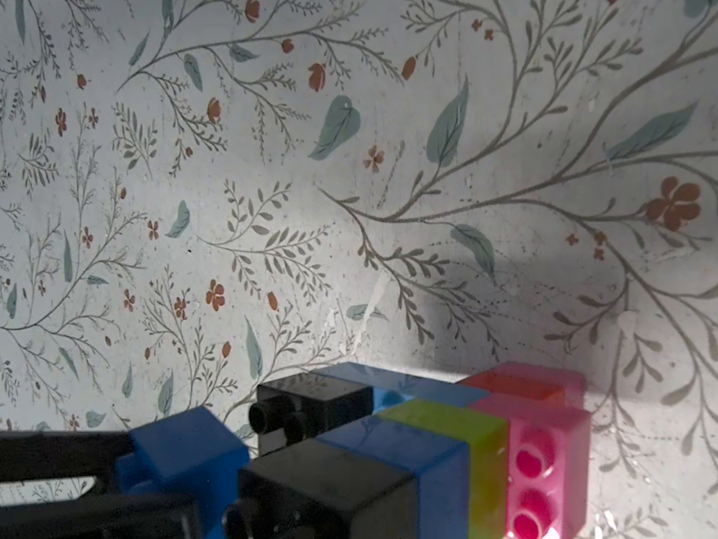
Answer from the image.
The camera depth at the surface at <606, 491> is 16.1 centimeters.
The camera depth at the surface at <650, 525> is 15.1 centimeters.
The camera depth at the surface at <495, 417> is 12.3 centimeters.
The camera depth at the surface at <505, 455> is 11.9 centimeters.
The camera depth at the surface at <183, 318> is 33.2 centimeters.
